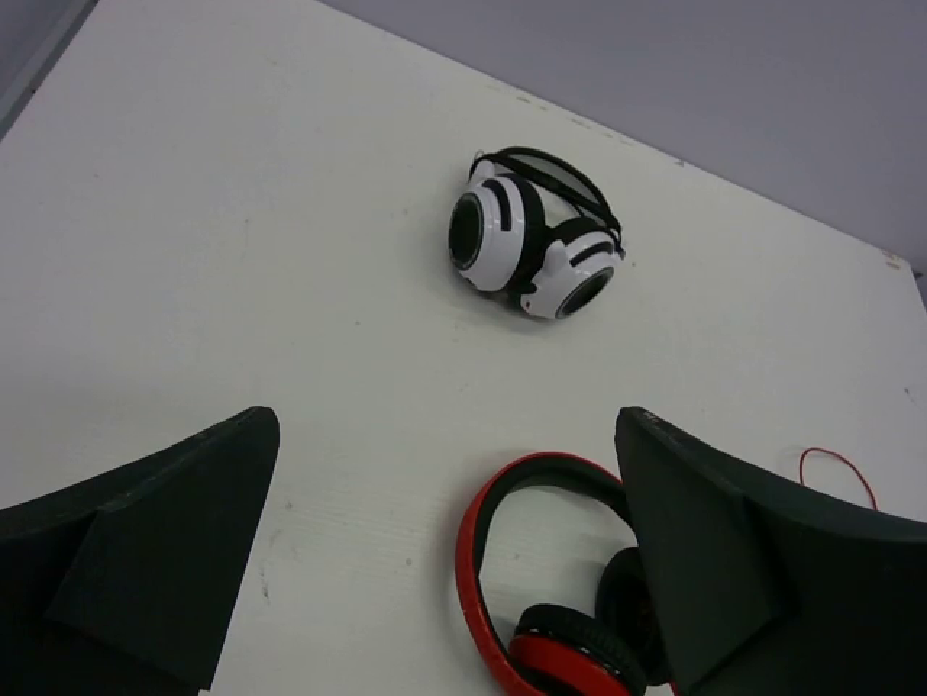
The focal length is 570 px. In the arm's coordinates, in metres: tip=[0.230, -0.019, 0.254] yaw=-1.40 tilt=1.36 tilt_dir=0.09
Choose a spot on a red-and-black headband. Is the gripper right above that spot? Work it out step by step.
Red-and-black headband: pixel (558, 470)
Going straight down, the gripper lands at: (307, 548)
Offset right in the image ≈ 0.181 m
Offset up in the image ≈ 0.064 m
Image right, in the arm's axes = (cos(yaw), sin(yaw)) = (cos(-1.40), sin(-1.40)) = (0.170, -0.985)
Image up, in the arm's axes = (-sin(yaw), cos(yaw)) = (0.985, 0.170)
Move = offset right × image right + offset up × image up = 0.181 × (0.170, -0.985) + 0.064 × (0.985, 0.170) = (0.094, -0.167) m
Target = tip + move = (0.230, -0.019) + (0.094, -0.167) = (0.324, -0.186) m
Distance to move = √(0.094² + (-0.167)²) = 0.192 m
Lined up (within 0.02 m)? 0.192 ≥ 0.02, so no
